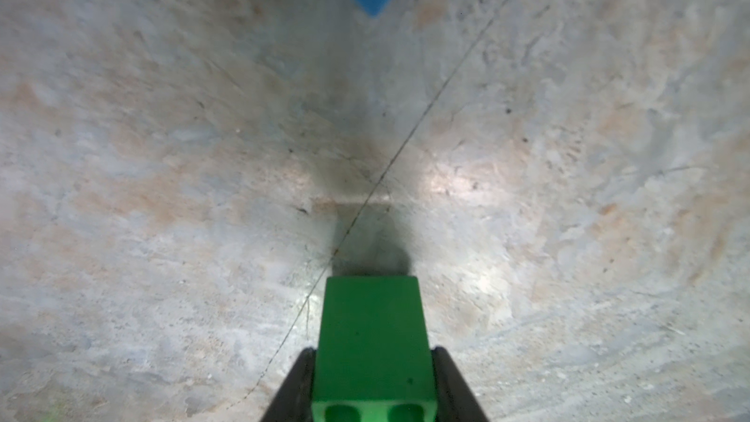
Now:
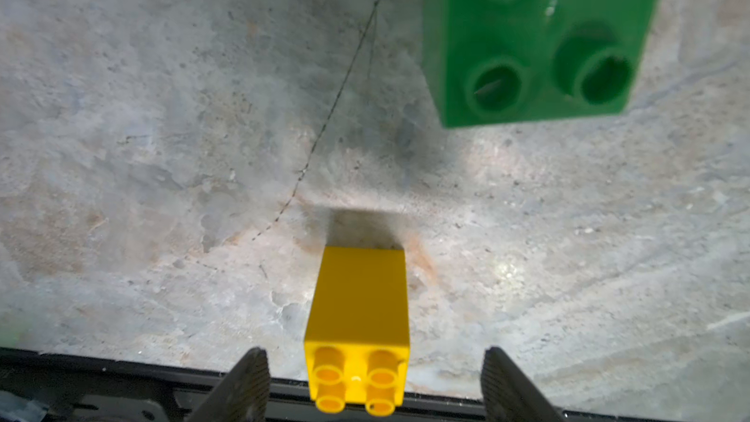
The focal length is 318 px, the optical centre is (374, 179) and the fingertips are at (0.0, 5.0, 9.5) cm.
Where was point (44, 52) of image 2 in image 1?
[66, 321]
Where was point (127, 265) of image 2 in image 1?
out of view
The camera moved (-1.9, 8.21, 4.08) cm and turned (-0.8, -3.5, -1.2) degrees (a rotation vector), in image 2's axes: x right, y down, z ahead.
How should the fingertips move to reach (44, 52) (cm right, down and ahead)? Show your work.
Match in image 1: (66, 321)
Lens distortion: small
Corrected for the turn = (66, 321) rotated by (0.8, 3.5, 1.2) degrees = (101, 302)
Disparity in y = 302 − 52 = 250 px
Pixels from centre = 302 − 179 = 123 px
Depth = (focal length × move down − pixels from centre × move ahead) / disparity = (318 × 8.21 − 123 × 4.08) / 250 = (2610.78 − 501.84) / 250 = 2108.94 / 250 = 8.4 cm
Right of the camera ≈ -8.8 cm
Down from the camera ≈ -3.2 cm
From the fingertips = (right, down, depth) − fingertips = (-8.8, -3.2, 8.4) − (0.0, 5.0, 9.5) = (-8.8, -8.2, -1.1) cm
If I closed now, would that point be between the fingertips? no
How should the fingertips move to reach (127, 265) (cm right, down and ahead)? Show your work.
Match in image 1: out of view, so can't triangulate
Estimated depth ≈ 13.4 cm
Right of the camera ≈ -10.4 cm
Down from the camera ≈ 3.4 cm
From the fingertips = (right, down, depth) − fingertips = (-10.4, 3.4, 13.4) − (0.0, 5.0, 9.5) = (-10.4, -1.6, 3.9) cm
If I closed now, would that point be between the fingertips? no
